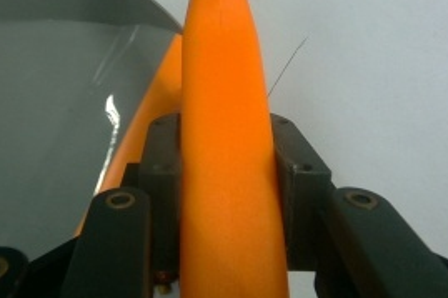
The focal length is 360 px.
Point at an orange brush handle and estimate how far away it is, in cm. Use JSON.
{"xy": [233, 265], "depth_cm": 7.2}
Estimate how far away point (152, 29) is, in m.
0.185
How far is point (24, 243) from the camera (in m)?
0.135
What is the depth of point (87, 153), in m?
0.153
